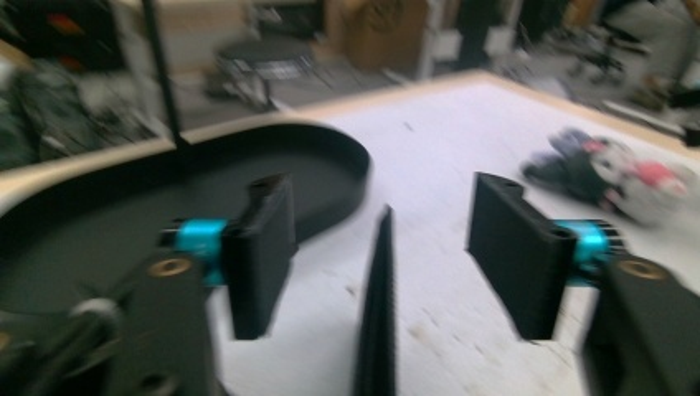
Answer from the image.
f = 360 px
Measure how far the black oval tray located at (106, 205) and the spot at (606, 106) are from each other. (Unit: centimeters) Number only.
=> 320
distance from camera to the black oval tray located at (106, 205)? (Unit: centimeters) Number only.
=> 30
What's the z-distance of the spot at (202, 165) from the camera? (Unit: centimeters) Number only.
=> 35
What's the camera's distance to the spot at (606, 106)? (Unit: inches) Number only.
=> 103
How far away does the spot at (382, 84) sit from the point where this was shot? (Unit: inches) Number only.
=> 97
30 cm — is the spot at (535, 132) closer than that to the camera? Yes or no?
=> no
